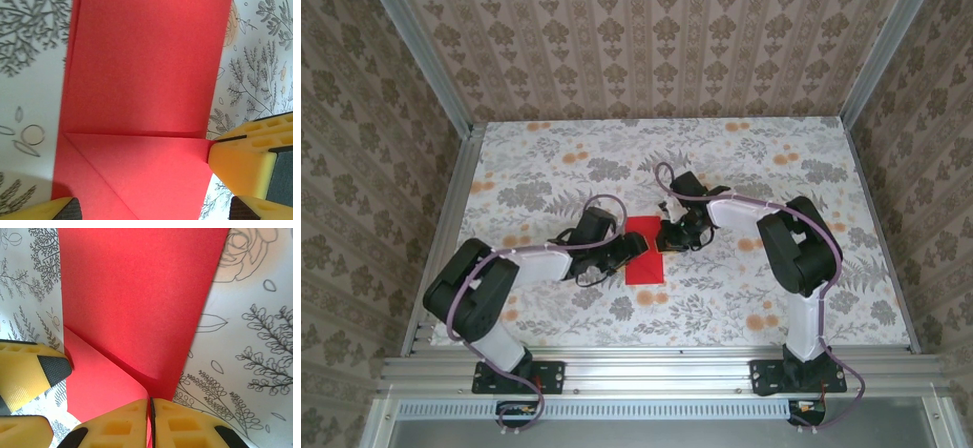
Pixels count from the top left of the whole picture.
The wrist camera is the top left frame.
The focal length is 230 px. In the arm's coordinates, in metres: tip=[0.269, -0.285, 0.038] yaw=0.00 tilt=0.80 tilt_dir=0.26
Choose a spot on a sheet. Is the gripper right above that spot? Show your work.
Sheet: at (143, 68)
Where the gripper would land: (119, 185)
Offset right in the picture ≈ 0.015 m
Offset up in the picture ≈ 0.054 m
Picture right, in the arm's axes = (cos(yaw), sin(yaw)) = (cos(0.00), sin(0.00)) = (1.000, 0.000)
Picture up, in the arm's axes = (-sin(yaw), cos(yaw)) = (0.000, 1.000)
Move = offset right · picture right + offset up · picture up = 0.015 · (1.000, 0.000) + 0.054 · (0.000, 1.000) = (0.015, 0.054) m
New position = tip + move = (0.269, -0.285) + (0.015, 0.054) = (0.284, -0.231) m
Length of the move = √(0.015² + 0.054²) = 0.056 m
Lined up (within 0.02 m)? 0.056 ≥ 0.02, so no
